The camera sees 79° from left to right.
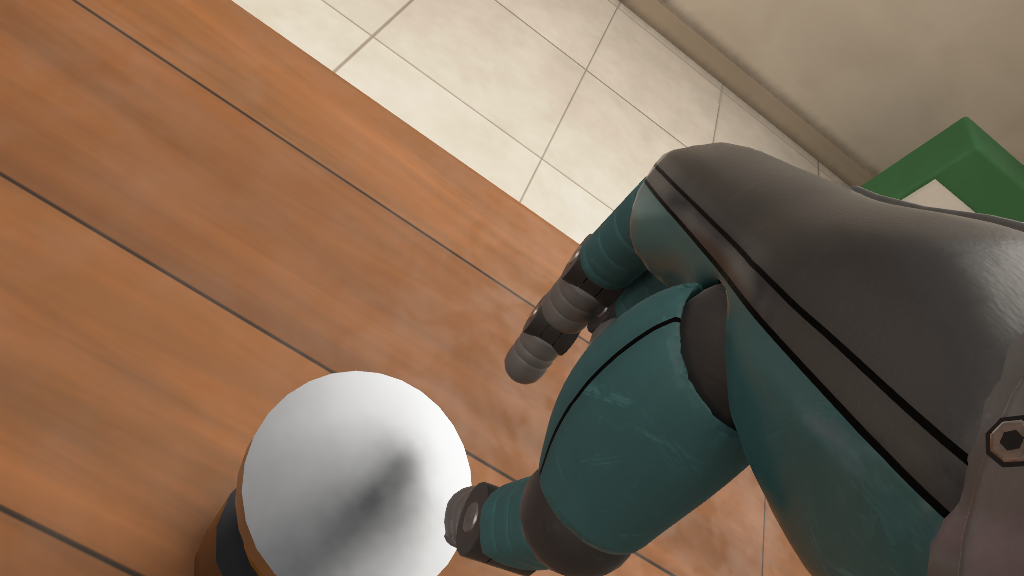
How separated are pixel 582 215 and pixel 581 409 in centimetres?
179.2

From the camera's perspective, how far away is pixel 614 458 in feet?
0.308

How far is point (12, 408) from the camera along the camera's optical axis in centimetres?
29.9

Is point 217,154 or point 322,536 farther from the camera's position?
point 217,154

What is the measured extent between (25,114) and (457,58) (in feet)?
5.530

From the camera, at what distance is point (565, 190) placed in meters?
1.882

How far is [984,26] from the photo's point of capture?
95.23 inches

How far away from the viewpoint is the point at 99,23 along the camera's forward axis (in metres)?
0.430

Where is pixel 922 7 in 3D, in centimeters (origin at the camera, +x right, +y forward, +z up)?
(160.7, 243.8, 109.8)

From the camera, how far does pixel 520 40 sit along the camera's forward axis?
2.173 metres

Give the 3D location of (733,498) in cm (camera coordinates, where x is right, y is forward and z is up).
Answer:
(18.0, 50.7, -17.1)

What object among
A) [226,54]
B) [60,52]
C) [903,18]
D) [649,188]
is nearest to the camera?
[649,188]

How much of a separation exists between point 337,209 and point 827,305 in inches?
16.58

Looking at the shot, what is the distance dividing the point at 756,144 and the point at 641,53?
0.644 metres

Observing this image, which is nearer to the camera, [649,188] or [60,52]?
[649,188]

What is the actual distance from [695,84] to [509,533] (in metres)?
2.858

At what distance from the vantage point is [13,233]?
0.337 metres

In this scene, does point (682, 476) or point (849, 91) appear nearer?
point (682, 476)

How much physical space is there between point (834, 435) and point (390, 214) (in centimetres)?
43.8

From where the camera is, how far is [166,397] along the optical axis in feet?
1.099

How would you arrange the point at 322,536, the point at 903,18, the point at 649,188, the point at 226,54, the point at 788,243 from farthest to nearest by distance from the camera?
the point at 903,18, the point at 226,54, the point at 322,536, the point at 649,188, the point at 788,243

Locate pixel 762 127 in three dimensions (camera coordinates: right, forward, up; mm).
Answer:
(1139, 2833, 730)

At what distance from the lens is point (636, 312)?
0.096 m
